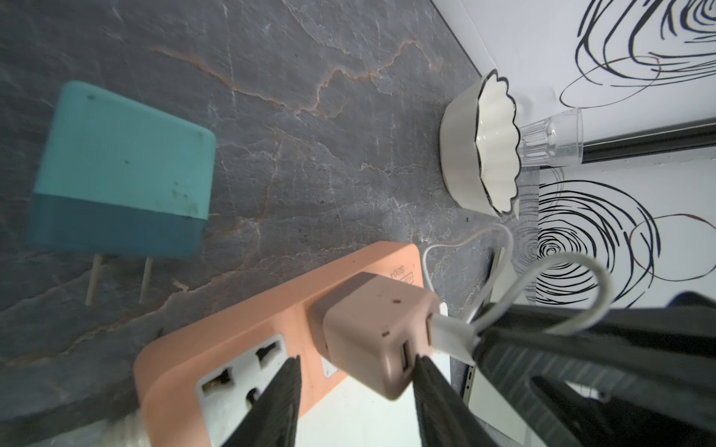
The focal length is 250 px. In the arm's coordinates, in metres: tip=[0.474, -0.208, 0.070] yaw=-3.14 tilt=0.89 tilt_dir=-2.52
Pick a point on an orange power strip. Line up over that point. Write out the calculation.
Orange power strip: pixel (232, 329)
Going straight down, the gripper lands at: (355, 367)
Error right in the picture ~ -0.032 m
Error up in the picture ~ 0.013 m
Picture right, in the arm's axes = (cos(yaw), sin(yaw)) = (cos(-3.14), sin(-3.14)) = (-1.000, -0.002)
Picture up, in the arm's axes = (-sin(yaw), cos(yaw)) = (0.002, -1.000)
Move = error right * picture right + error up * picture up = -0.032 * (-1.000, -0.002) + 0.013 * (0.002, -1.000) = (0.032, -0.013) m
New position = tip + move = (0.474, -0.208) + (0.032, -0.013) = (0.506, -0.221) m
Length of the move = sqrt(0.032**2 + (-0.013)**2) = 0.035 m
Already lined up (within 0.02 m)? 0.035 >= 0.02, so no
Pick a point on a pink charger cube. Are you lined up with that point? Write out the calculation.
Pink charger cube: pixel (379, 329)
Going straight down, the gripper lands at: (355, 367)
Error right in the picture ~ 0.002 m
Error up in the picture ~ 0.016 m
Picture right, in the arm's axes = (cos(yaw), sin(yaw)) = (cos(-3.14), sin(-3.14)) = (-1.000, -0.002)
Picture up, in the arm's axes = (-sin(yaw), cos(yaw)) = (0.002, -1.000)
Move = error right * picture right + error up * picture up = 0.002 * (-1.000, -0.002) + 0.016 * (0.002, -1.000) = (-0.002, -0.016) m
New position = tip + move = (0.474, -0.208) + (-0.002, -0.016) = (0.472, -0.224) m
Length of the move = sqrt((-0.002)**2 + (-0.016)**2) = 0.016 m
Lined up (within 0.02 m)? 0.016 < 0.02, so yes
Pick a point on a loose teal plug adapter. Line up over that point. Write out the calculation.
Loose teal plug adapter: pixel (124, 155)
Going straight down, the gripper lands at: (355, 367)
Error right in the picture ~ -0.064 m
Error up in the picture ~ 0.071 m
Picture right, in the arm's axes = (cos(yaw), sin(yaw)) = (cos(-3.14), sin(-3.14)) = (-1.000, -0.002)
Picture up, in the arm's axes = (-sin(yaw), cos(yaw)) = (0.002, -1.000)
Move = error right * picture right + error up * picture up = -0.064 * (-1.000, -0.002) + 0.071 * (0.002, -1.000) = (0.064, -0.071) m
New position = tip + move = (0.474, -0.208) + (0.064, -0.071) = (0.538, -0.279) m
Length of the move = sqrt(0.064**2 + (-0.071)**2) = 0.096 m
Already lined up (within 0.02 m)? 0.096 >= 0.02, so no
